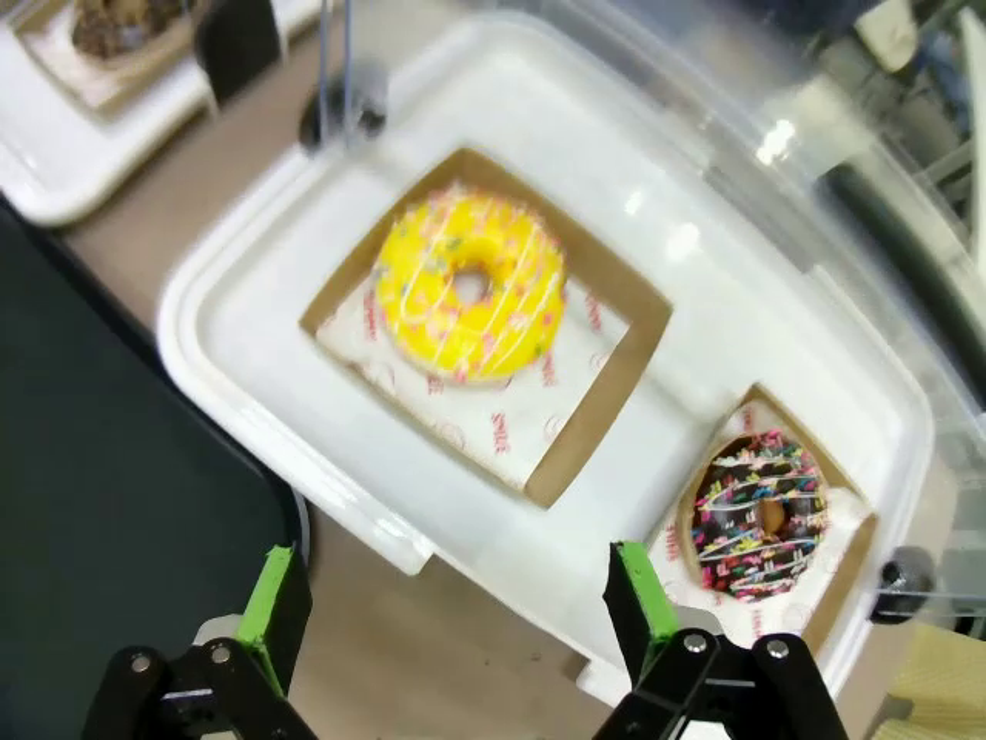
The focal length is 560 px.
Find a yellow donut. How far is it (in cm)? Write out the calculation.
Pixel: (467, 230)
Edge pixels: (380, 257), (561, 317)
Apparent size = sqrt((561 - 380)^2 + (317 - 257)^2) = 191 px
True size: about 9.0 cm
Depth = focal length * true size / apparent size = 560 * 9.0 / 191 = 26.4 cm
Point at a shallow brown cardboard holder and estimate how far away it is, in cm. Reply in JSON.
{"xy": [596, 269], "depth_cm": 28.5}
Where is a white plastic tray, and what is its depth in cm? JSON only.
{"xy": [501, 85], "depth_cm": 32.1}
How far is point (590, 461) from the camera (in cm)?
28.7
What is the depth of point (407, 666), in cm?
25.3
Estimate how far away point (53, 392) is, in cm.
23.4
